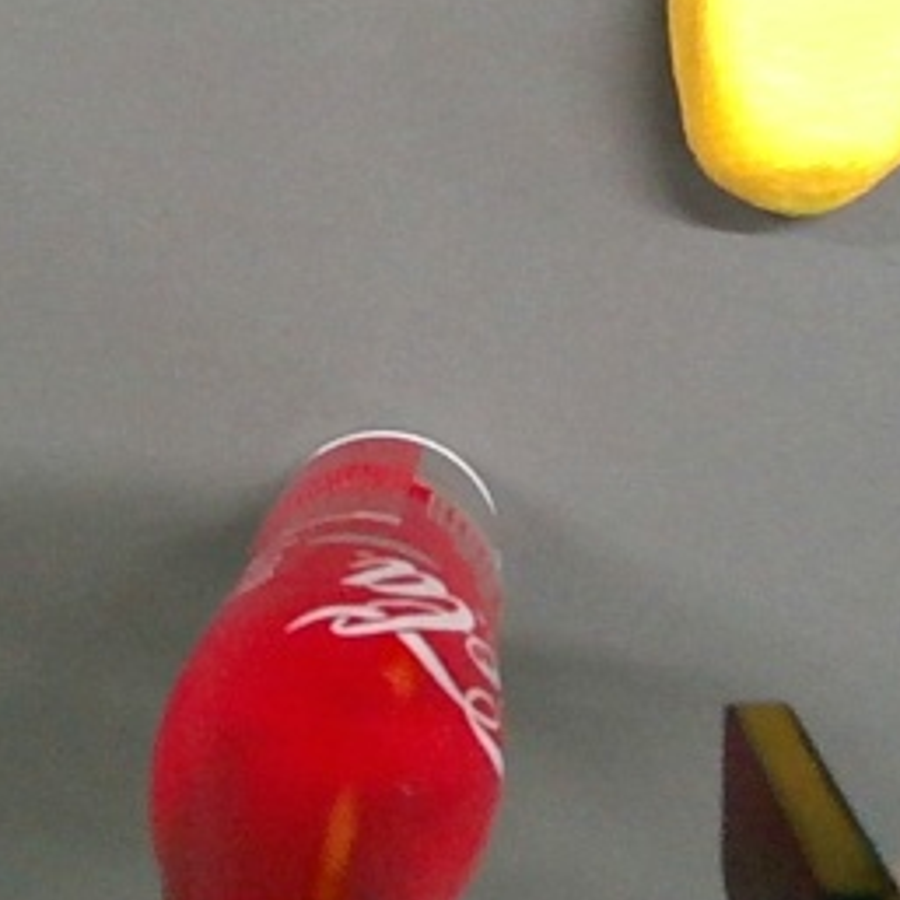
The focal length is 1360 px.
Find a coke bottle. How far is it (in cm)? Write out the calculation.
Position in the image: (341, 744)
Endpoints: (152, 754), (494, 810)
Apparent span = sqrt((494 - 152)^2 + (810 - 754)^2) = 347 px
Physical span ≈ 4.7 cm
Distance from the camera = focal length * physical span / apparent span = 1360 * 4.7 / 347 = 18.4 cm
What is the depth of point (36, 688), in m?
0.32
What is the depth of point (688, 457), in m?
0.30
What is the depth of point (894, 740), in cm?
30.6
